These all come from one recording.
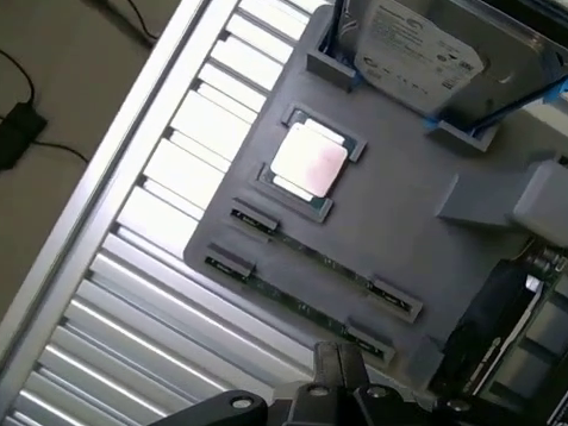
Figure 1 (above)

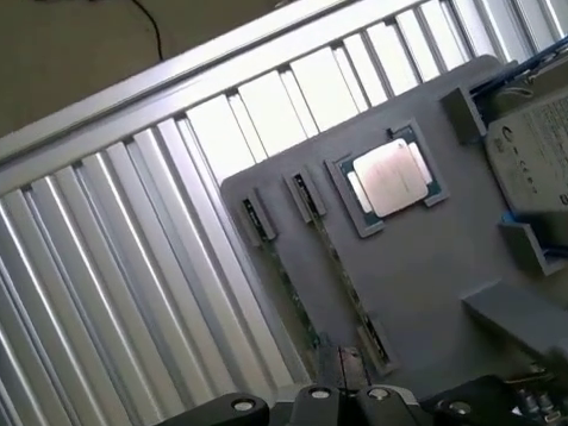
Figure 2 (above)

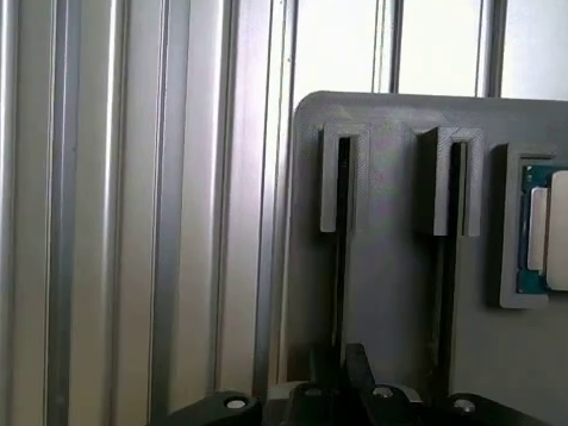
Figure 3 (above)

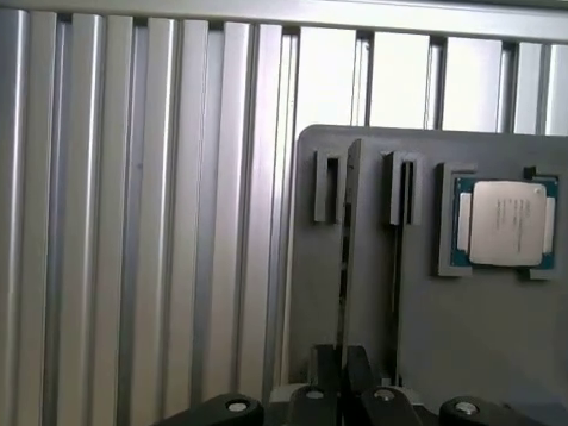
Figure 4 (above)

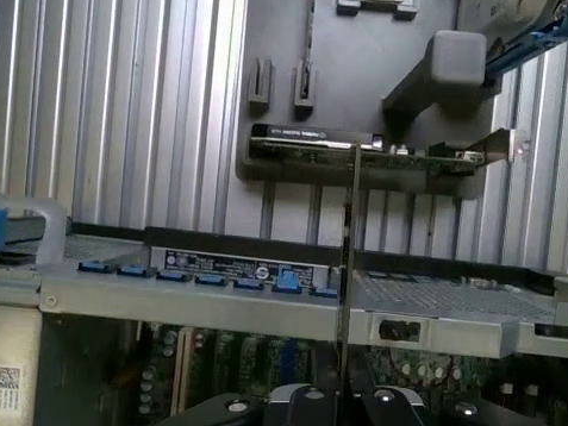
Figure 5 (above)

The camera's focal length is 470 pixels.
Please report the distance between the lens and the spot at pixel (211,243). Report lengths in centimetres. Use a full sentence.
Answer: The camera's distance to the spot at pixel (211,243) comes out to 37.8 centimeters.
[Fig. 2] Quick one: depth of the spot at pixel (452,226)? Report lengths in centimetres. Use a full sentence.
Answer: The distance from the camera to the spot at pixel (452,226) is 31.3 centimeters.
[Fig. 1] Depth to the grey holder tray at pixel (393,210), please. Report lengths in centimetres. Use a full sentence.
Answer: The grey holder tray at pixel (393,210) sits 32.3 centimeters from the camera.
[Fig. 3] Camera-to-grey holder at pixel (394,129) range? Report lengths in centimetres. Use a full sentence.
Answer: Looking through the camera, the grey holder at pixel (394,129) is about 16.9 centimeters away.
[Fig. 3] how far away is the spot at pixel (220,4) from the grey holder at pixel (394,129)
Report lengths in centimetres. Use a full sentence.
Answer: The distance separating the grey holder at pixel (394,129) and the spot at pixel (220,4) is roughly 8.0 centimeters.
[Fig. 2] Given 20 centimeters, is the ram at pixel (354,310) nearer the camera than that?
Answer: nope
